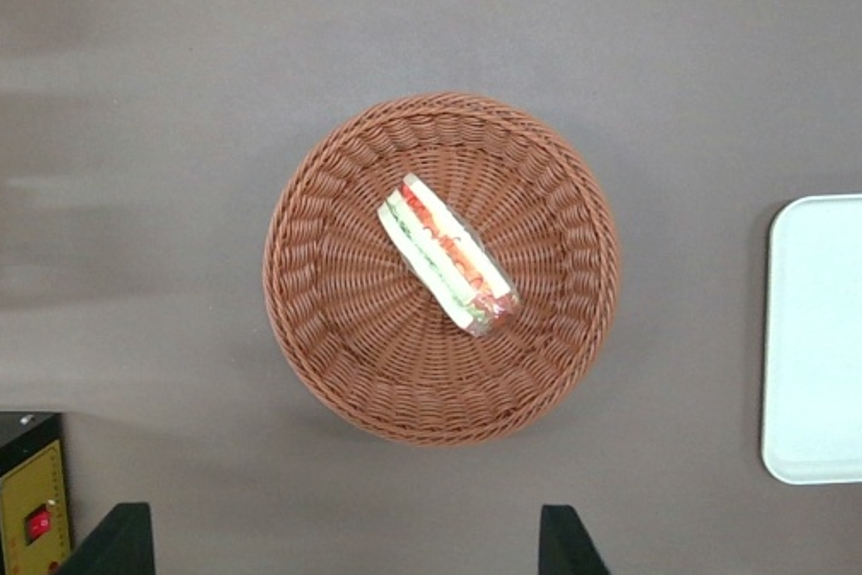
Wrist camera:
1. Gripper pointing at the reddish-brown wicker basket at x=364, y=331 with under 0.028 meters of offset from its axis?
Nope.
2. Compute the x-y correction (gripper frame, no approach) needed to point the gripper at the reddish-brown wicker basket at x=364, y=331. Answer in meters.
0.018 meters to the left, 0.047 meters down.
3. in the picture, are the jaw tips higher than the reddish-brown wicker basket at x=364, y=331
Nope.
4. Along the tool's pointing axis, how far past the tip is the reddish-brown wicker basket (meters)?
0.434 meters.
